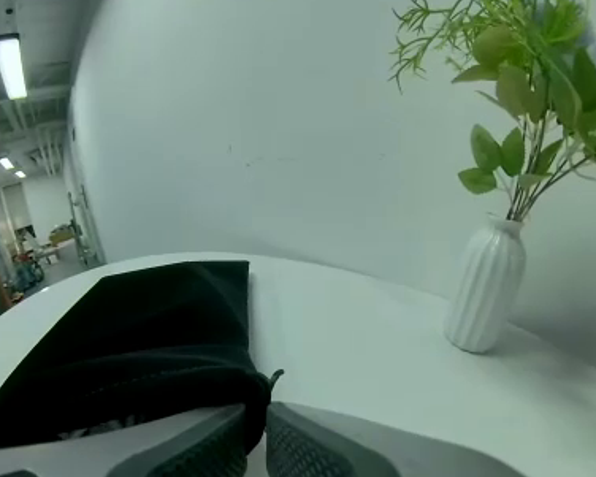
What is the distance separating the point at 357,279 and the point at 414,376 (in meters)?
0.194

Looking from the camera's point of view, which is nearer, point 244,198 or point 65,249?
point 244,198

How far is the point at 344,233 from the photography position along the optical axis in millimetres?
396

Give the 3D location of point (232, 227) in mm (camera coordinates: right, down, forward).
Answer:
(-160, -30, 578)

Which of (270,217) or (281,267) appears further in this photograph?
(270,217)

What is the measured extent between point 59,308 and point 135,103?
2.923 feet

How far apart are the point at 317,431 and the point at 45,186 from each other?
5.219m

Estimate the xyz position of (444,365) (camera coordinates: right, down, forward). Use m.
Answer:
(0.142, 0.111, 0.193)

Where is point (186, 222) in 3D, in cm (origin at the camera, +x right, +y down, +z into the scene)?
(-35.6, -6.0, 72.5)

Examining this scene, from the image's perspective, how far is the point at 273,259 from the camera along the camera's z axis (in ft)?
1.515

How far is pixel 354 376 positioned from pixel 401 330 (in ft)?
0.299

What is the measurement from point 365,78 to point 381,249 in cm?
24.6

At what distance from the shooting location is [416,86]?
28.5 cm

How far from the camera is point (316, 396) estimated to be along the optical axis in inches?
6.47

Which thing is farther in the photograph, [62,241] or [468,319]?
[62,241]

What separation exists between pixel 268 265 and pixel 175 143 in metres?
0.525

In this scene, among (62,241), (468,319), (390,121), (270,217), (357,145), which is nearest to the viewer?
(468,319)

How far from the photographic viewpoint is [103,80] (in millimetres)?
1045

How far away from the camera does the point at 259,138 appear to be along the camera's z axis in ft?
1.523

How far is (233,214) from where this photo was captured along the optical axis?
1.843ft

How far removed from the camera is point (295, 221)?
453 millimetres

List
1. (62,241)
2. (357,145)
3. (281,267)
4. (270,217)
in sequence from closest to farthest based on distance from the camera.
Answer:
(357,145) < (281,267) < (270,217) < (62,241)

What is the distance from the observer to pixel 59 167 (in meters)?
2.954
